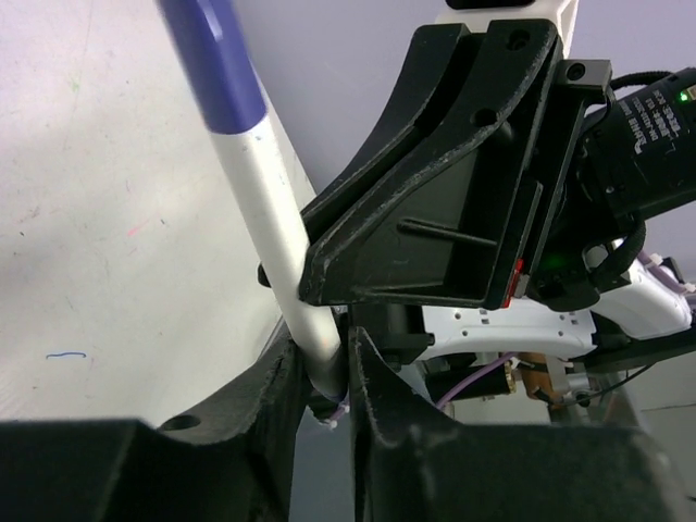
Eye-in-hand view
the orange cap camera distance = orange cap not found
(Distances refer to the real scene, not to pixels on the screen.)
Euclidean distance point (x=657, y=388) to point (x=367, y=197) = 308.5 centimeters
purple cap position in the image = (x=212, y=56)
